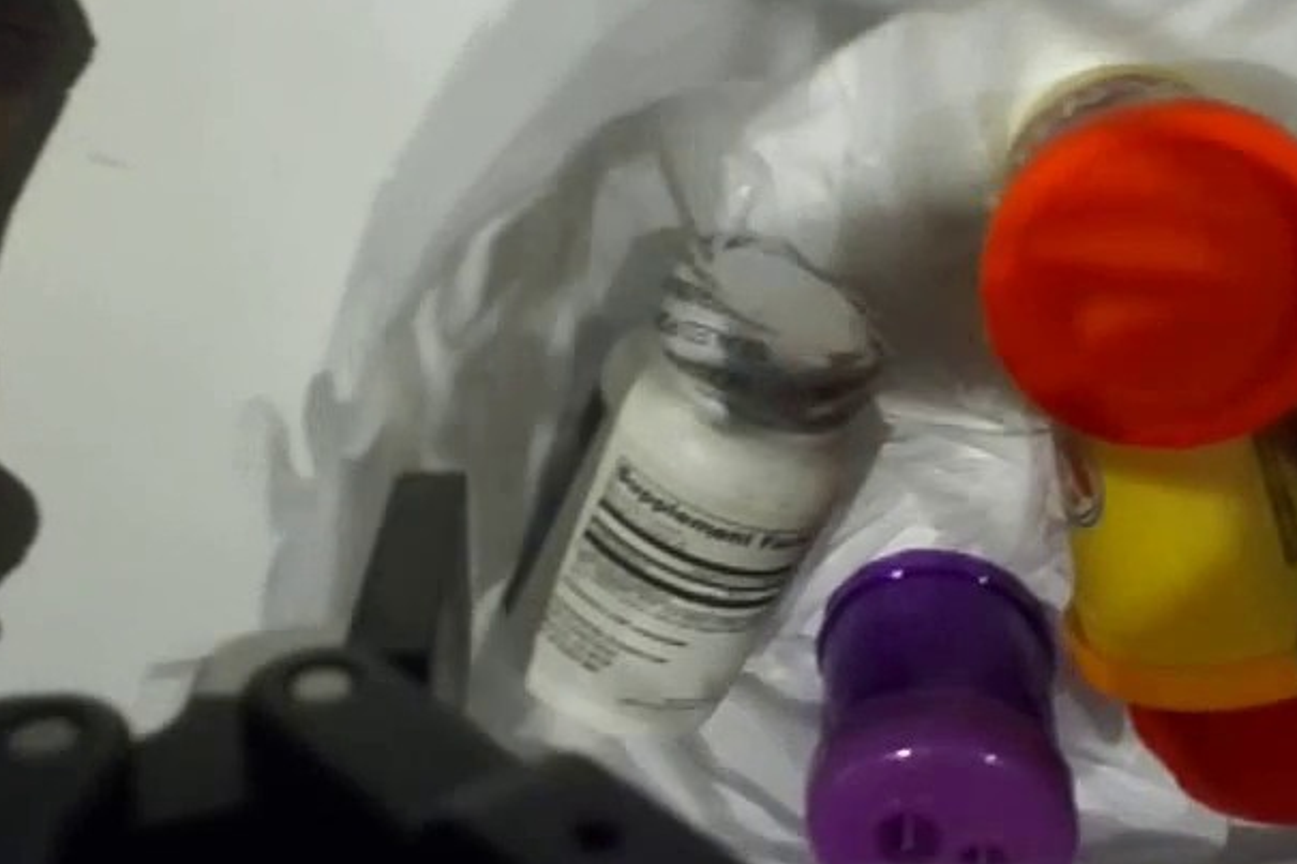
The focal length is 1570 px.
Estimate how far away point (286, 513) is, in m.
0.326
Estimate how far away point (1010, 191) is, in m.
0.226
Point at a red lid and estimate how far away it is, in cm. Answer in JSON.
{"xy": [1255, 760], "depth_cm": 26.5}
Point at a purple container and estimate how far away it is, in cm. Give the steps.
Position in the image: (942, 723)
Edges: (821, 720), (1054, 709)
Size in the image = sqrt((1054 - 821)**2 + (720 - 709)**2) = 233 px
Real size ~ 4.1 cm
Depth = focal length * real size / size in the image = 1570 * 4.1 / 233 = 27.6 cm
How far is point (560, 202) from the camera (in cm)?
27.3
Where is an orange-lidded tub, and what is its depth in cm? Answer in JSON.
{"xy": [1169, 273], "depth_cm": 22.6}
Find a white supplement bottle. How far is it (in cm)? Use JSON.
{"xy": [699, 532], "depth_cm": 25.6}
